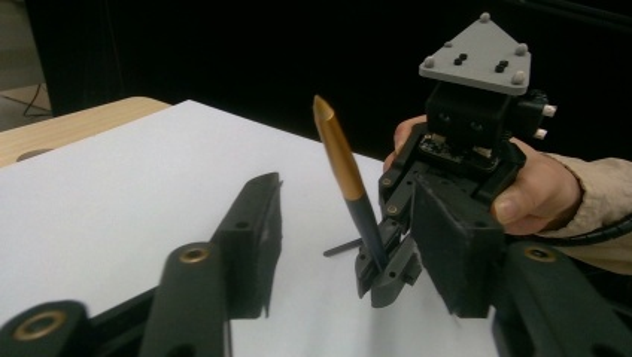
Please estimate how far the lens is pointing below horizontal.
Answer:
29 deg
